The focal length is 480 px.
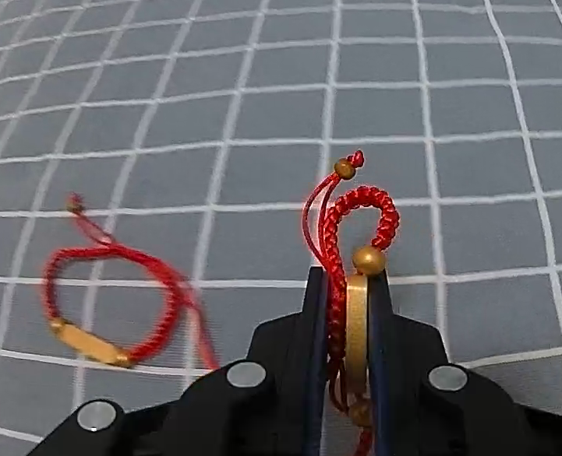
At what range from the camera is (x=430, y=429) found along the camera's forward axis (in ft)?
0.24

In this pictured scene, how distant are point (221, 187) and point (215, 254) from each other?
34 millimetres

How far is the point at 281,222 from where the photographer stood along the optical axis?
0.685 ft

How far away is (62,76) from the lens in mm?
283

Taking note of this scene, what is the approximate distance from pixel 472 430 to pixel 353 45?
0.782 ft

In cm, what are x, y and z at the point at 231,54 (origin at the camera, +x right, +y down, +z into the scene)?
(-3.1, -10.1, 27.0)

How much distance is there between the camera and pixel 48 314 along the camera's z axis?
19.8 cm

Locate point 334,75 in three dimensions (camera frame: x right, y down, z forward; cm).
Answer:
(2.8, -8.3, 25.0)

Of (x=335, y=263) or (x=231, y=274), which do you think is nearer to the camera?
(x=335, y=263)

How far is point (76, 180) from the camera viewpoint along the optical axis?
23.7 centimetres

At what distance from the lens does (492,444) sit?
0.205 ft

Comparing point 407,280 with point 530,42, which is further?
point 530,42

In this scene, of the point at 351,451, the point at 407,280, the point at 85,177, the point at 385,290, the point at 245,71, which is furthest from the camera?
the point at 245,71

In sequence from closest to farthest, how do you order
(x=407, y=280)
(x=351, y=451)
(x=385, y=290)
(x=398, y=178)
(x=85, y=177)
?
1. (x=385, y=290)
2. (x=351, y=451)
3. (x=407, y=280)
4. (x=398, y=178)
5. (x=85, y=177)

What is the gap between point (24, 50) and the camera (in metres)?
0.31

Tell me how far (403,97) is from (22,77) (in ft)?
0.84

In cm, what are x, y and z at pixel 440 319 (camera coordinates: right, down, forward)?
(6.1, 3.7, 17.8)

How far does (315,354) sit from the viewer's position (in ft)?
0.30

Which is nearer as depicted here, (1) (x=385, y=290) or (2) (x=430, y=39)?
(1) (x=385, y=290)

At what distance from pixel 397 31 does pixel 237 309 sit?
0.19 metres

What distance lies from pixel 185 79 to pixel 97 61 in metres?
0.07

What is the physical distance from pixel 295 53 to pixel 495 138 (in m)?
0.12

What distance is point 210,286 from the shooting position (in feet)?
0.65
